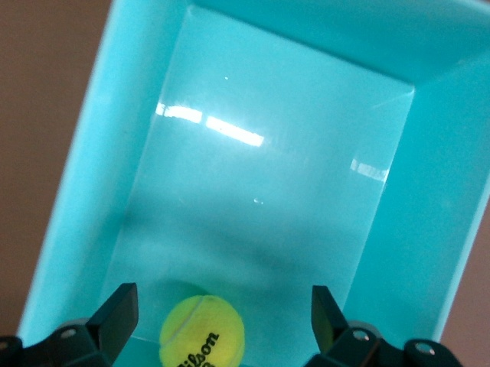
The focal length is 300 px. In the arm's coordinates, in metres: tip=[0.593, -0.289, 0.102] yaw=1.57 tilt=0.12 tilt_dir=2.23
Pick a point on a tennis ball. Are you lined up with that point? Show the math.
Tennis ball: at (203, 330)
Where the gripper would land: (223, 246)
Error right in the image ≈ -0.017 m
Error up in the image ≈ -0.048 m
Image right, in the arm's axes = (cos(yaw), sin(yaw)) = (cos(1.57), sin(1.57)) = (0.001, 1.000)
Image up, in the arm's axes = (-sin(yaw), cos(yaw)) = (-1.000, 0.001)
Move = error right · image right + error up · image up = -0.017 · (0.001, 1.000) + (-0.048) · (-1.000, 0.001) = (0.048, -0.017) m
Goal = tip + move = (0.593, -0.289) + (0.048, -0.017) = (0.641, -0.306) m
Length of the move = √(0.048² + (-0.017)²) = 0.051 m
Lined up (within 0.02 m)? 0.051 ≥ 0.02, so no
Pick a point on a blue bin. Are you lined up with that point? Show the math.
Blue bin: at (271, 148)
Where the gripper would land: (223, 246)
Error right in the image ≈ 0.044 m
Error up in the image ≈ 0.087 m
Image right, in the arm's axes = (cos(yaw), sin(yaw)) = (cos(1.57), sin(1.57)) = (0.001, 1.000)
Image up, in the arm's axes = (-sin(yaw), cos(yaw)) = (-1.000, 0.001)
Move = error right · image right + error up · image up = 0.044 · (0.001, 1.000) + 0.087 · (-1.000, 0.001) = (-0.087, 0.044) m
Goal = tip + move = (0.593, -0.289) + (-0.087, 0.044) = (0.506, -0.245) m
Length of the move = √((-0.087)² + 0.044²) = 0.097 m
Lined up (within 0.02 m)? 0.097 ≥ 0.02, so no
